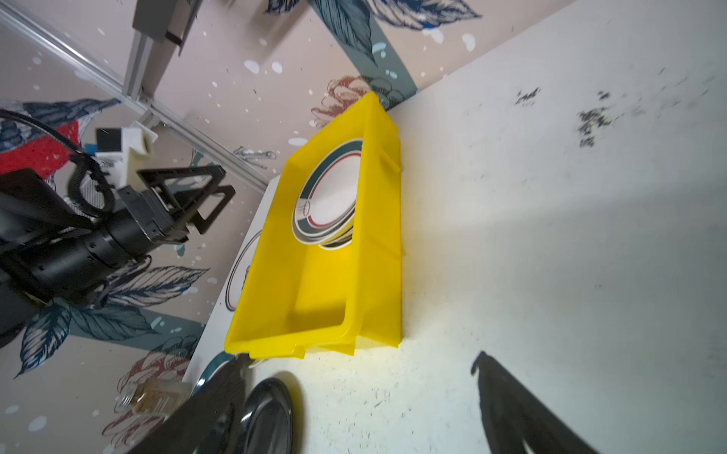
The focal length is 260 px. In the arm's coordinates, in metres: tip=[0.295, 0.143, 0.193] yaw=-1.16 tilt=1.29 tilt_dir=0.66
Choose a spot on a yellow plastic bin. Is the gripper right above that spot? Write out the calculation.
Yellow plastic bin: at (319, 298)
Where the gripper would land: (511, 418)
Gap right in the image ≈ -0.228 m
Gap up in the image ≈ 0.166 m
Image right, in the arm's axes = (cos(yaw), sin(yaw)) = (cos(-1.16), sin(-1.16)) = (0.399, -0.917)
Image up, in the arm's axes = (-sin(yaw), cos(yaw)) = (0.917, 0.399)
Move = gap right * image right + gap up * image up = -0.228 * (0.399, -0.917) + 0.166 * (0.917, 0.399) = (0.061, 0.275) m
New position = tip + move = (0.295, 0.143) + (0.061, 0.275) = (0.356, 0.418) m
Distance to move = sqrt(0.061^2 + 0.275^2) = 0.282 m
Lined up (within 0.02 m)? 0.282 >= 0.02, so no
